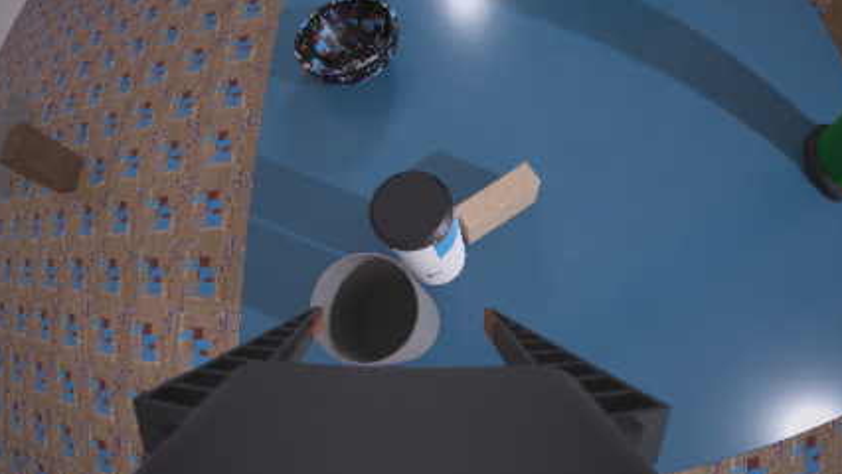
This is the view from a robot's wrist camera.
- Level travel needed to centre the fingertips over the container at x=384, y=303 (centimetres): 4.8 centimetres
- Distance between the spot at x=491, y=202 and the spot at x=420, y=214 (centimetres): 10.0 centimetres
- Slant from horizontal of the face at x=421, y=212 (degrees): 0°
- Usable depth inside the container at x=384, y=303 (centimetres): 11.2 centimetres
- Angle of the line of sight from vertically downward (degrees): 18°
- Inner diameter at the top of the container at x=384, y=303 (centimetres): 7.0 centimetres
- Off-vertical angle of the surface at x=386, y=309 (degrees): 90°
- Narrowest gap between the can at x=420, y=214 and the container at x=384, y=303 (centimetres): 0.4 centimetres
